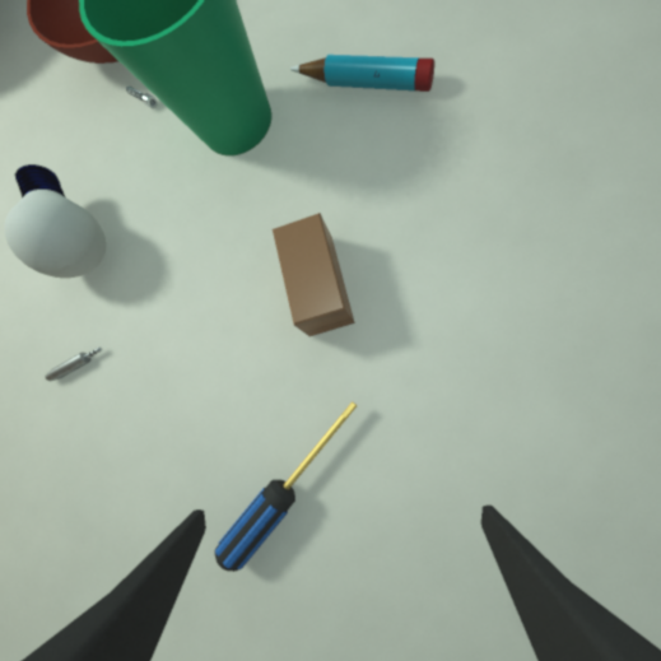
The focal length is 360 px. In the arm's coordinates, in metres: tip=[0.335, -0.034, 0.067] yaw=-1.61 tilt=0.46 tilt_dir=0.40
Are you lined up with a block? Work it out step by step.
Block: pixel (312, 275)
Where the gripper would land: (376, 475)
Gap right in the picture ≈ -0.033 m
Gap up in the picture ≈ 0.117 m
Picture right, in the arm's axes = (cos(yaw), sin(yaw)) = (cos(-1.61), sin(-1.61)) = (-0.039, -0.999)
Picture up, in the arm's axes = (-sin(yaw), cos(yaw)) = (0.999, -0.039)
Move = gap right · picture right + gap up · picture up = -0.033 · (-0.039, -0.999) + 0.117 · (0.999, -0.039) = (0.118, 0.028) m
New position = tip + move = (0.335, -0.034) + (0.118, 0.028) = (0.453, -0.006) m
Length of the move = √(0.118² + 0.028²) = 0.121 m
Lined up (within 0.02 m)? 0.121 ≥ 0.02, so no
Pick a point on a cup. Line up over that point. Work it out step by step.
Cup: pixel (190, 64)
Where the gripper would land: (376, 475)
Gap right in the picture ≈ -0.091 m
Gap up in the picture ≈ 0.228 m
Picture right, in the arm's axes = (cos(yaw), sin(yaw)) = (cos(-1.61), sin(-1.61)) = (-0.039, -0.999)
Picture up, in the arm's axes = (-sin(yaw), cos(yaw)) = (0.999, -0.039)
Move = gap right · picture right + gap up · picture up = -0.091 · (-0.039, -0.999) + 0.228 · (0.999, -0.039) = (0.231, 0.082) m
New position = tip + move = (0.335, -0.034) + (0.231, 0.082) = (0.566, 0.048) m
Length of the move = √(0.231² + 0.082²) = 0.245 m
Lined up already (within 0.02 m)? 0.245 ≥ 0.02, so no
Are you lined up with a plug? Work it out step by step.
Plug: pixel (71, 364)
Where the gripper would land: (376, 475)
Gap right in the picture ≈ -0.221 m
Gap up in the picture ≈ 0.073 m
Picture right, in the arm's axes = (cos(yaw), sin(yaw)) = (cos(-1.61), sin(-1.61)) = (-0.039, -0.999)
Picture up, in the arm's axes = (-sin(yaw), cos(yaw)) = (0.999, -0.039)
Move = gap right · picture right + gap up · picture up = -0.221 · (-0.039, -0.999) + 0.073 · (0.999, -0.039) = (0.082, 0.218) m
New position = tip + move = (0.335, -0.034) + (0.082, 0.218) = (0.417, 0.184) m
Length of the move = √(0.082² + 0.218²) = 0.233 m
Lined up (within 0.02 m)? 0.233 ≥ 0.02, so no
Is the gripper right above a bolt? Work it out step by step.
Bolt: pixel (145, 98)
Where the gripper would land: (376, 475)
Gap right in the picture ≈ -0.184 m
Gap up in the picture ≈ 0.290 m
Picture right, in the arm's axes = (cos(yaw), sin(yaw)) = (cos(-1.61), sin(-1.61)) = (-0.039, -0.999)
Picture up, in the arm's axes = (-sin(yaw), cos(yaw)) = (0.999, -0.039)
Move = gap right · picture right + gap up · picture up = -0.184 · (-0.039, -0.999) + 0.290 · (0.999, -0.039) = (0.297, 0.173) m
New position = tip + move = (0.335, -0.034) + (0.297, 0.173) = (0.632, 0.139) m
Length of the move = √(0.297² + 0.173²) = 0.344 m
Lined up (within 0.02 m)? 0.344 ≥ 0.02, so no
